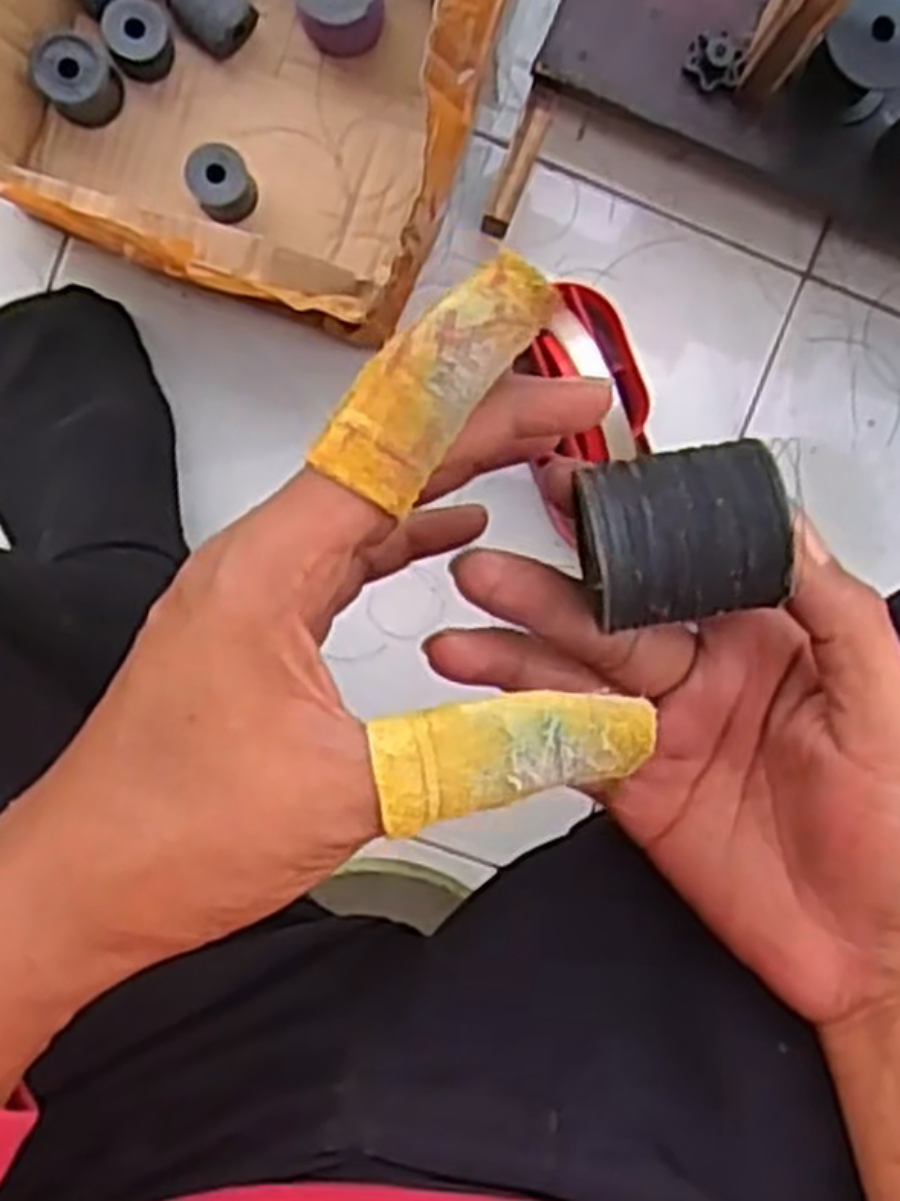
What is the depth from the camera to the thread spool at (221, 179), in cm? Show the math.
Opposite edges: (197, 147), (245, 219)
True span parallel to the image plane ≈ 4.8 cm
Apparent span = sqrt((245 - 197)^2 + (219 - 147)^2) = 87 px
Focal length ≈ 1200 px
Depth = focal length * true span / apparent span = 1200 * 4.8 / 87 = 66.2 cm
